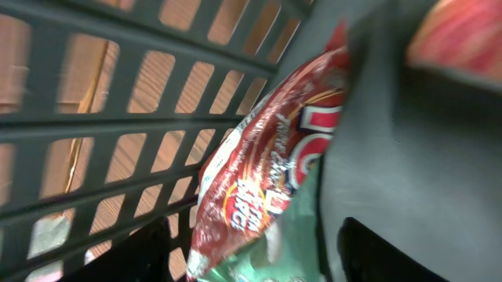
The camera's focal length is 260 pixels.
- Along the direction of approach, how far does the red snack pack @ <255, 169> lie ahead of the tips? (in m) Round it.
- 0.04 meters
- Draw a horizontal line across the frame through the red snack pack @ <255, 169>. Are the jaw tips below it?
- yes
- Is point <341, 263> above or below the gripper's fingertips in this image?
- below
